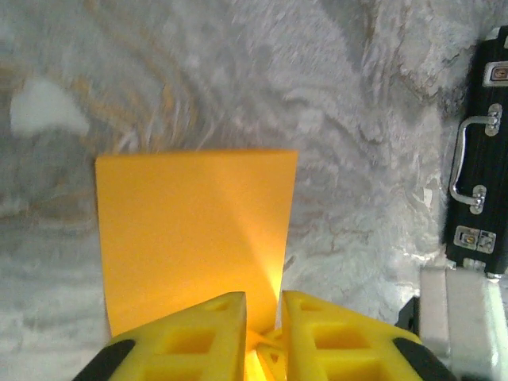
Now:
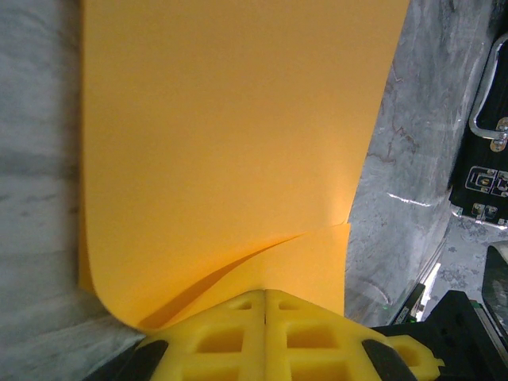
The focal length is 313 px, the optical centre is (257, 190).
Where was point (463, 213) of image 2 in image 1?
[456, 266]
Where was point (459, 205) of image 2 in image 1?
[453, 259]
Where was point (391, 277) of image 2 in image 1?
hidden
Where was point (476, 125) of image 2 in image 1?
[456, 191]
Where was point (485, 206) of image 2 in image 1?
[474, 261]
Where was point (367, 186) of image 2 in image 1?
[315, 273]
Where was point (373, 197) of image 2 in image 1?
[324, 277]
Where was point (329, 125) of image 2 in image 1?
[265, 256]
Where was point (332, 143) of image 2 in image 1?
[269, 263]
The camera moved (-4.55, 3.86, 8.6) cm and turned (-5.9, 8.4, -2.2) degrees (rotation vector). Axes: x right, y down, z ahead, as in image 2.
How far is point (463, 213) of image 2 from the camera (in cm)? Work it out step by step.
Match in image 1: (456, 266)
Lens distortion: small
With the camera's turn undone = (456, 266) rotated by (5.9, -8.4, 2.2) degrees = (391, 234)
Parallax in x = 391 - 463 = -72 px
Pixels from centre = 391 - 257 = 134 px
Depth = (focal length × move right - pixels from centre × move ahead) / parallax = (313 × (-4.55) - 134 × 8.6) / (-72) = (-1424.15 - 1152.4) / (-72) = -2576.55 / (-72) = 35.8 cm
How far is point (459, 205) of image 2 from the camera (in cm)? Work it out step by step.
Match in image 1: (453, 259)
Lens distortion: small
With the camera's turn undone = (453, 259) rotated by (5.9, -8.4, 2.2) degrees = (390, 228)
Parallax in x = 390 - 459 = -69 px
Pixels from centre = 390 - 257 = 133 px
Depth = (focal length × move right - pixels from centre × move ahead) / parallax = (313 × (-4.55) - 133 × 8.6) / (-69) = (-1424.15 - 1143.8) / (-69) = -2567.95 / (-69) = 37.2 cm
